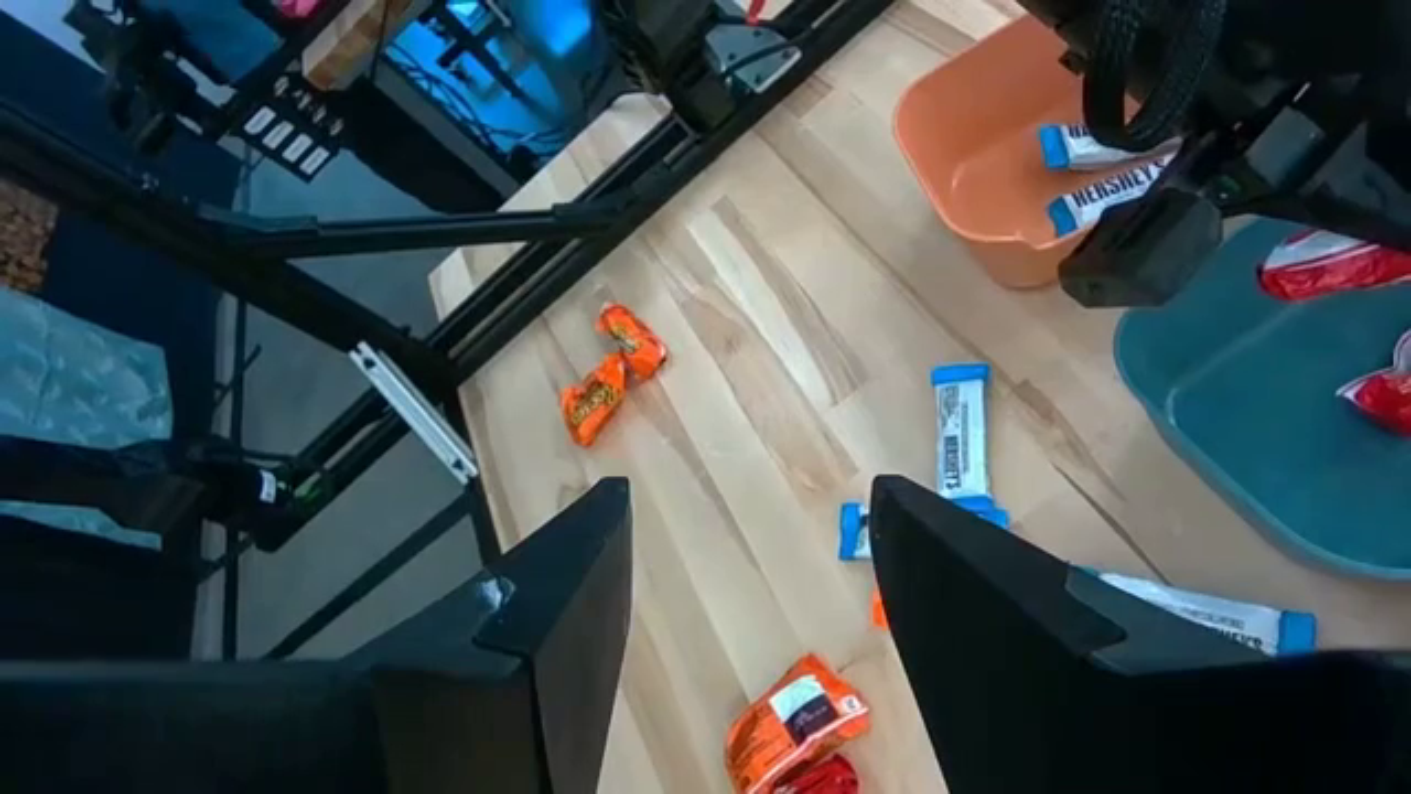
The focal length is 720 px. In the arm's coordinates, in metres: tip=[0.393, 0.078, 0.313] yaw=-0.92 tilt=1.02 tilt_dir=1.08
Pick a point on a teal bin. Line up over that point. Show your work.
Teal bin: at (1237, 360)
Going straight down, the gripper lands at: (1098, 713)
Gap right in the picture ≈ 0.106 m
Gap up in the picture ≈ 0.158 m
Picture right, in the arm's axes = (cos(yaw), sin(yaw)) = (cos(-0.92), sin(-0.92)) = (0.606, -0.796)
Picture up, in the arm's axes = (-sin(yaw), cos(yaw)) = (0.796, 0.606)
Move = gap right × picture right + gap up × picture up = 0.106 × (0.606, -0.796) + 0.158 × (0.796, 0.606) = (0.190, 0.011) m
Target = tip + move = (0.393, 0.078) + (0.190, 0.011) = (0.583, 0.089) m
Distance to move = √(0.190² + 0.011²) = 0.190 m
Lined up before moving (within 0.02 m)? 0.190 ≥ 0.02, so no
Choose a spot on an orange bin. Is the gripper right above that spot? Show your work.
Orange bin: at (973, 111)
Going straight down, the gripper lands at: (1098, 713)
Gap right in the picture ≈ 0.024 m (as if seen from straight overhead; perspective puts the point's pixel left of the landing spot)
Gap up in the picture ≈ 0.356 m
Picture right, in the arm's axes = (cos(yaw), sin(yaw)) = (cos(-0.92), sin(-0.92)) = (0.606, -0.796)
Picture up, in the arm's axes = (-sin(yaw), cos(yaw)) = (0.796, 0.606)
Move = gap right × picture right + gap up × picture up = 0.024 × (0.606, -0.796) + 0.356 × (0.796, 0.606) = (0.298, 0.197) m
Target = tip + move = (0.393, 0.078) + (0.298, 0.197) = (0.691, 0.275) m
Distance to move = √(0.298² + 0.197²) = 0.357 m
Lined up (within 0.02 m)? 0.357 ≥ 0.02, so no
